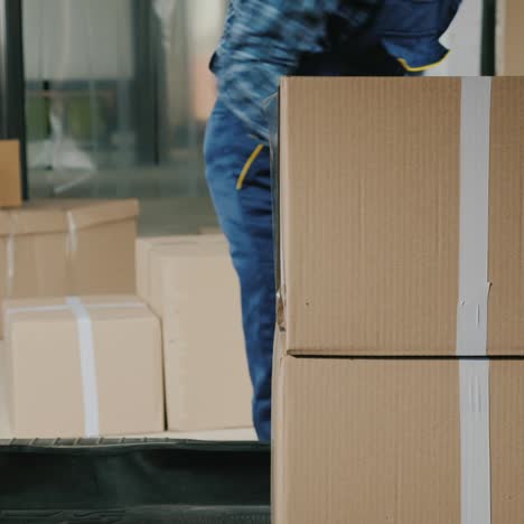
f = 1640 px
What's the biggest dimension of the white packing tape strip at x=475, y=218? Round it. Answer: 0.4 m.
Is the white packing tape strip at x=475, y=218 more than 0.02 m wide, edge to edge? Answer: Yes
What is the longest dimension of the stacked cardboard box at x=197, y=330? Round it. Answer: My estimate is 0.5 m.
What distance is the white packing tape strip at x=475, y=218 from the camera at? Round it. Answer: 2.5 m or so.
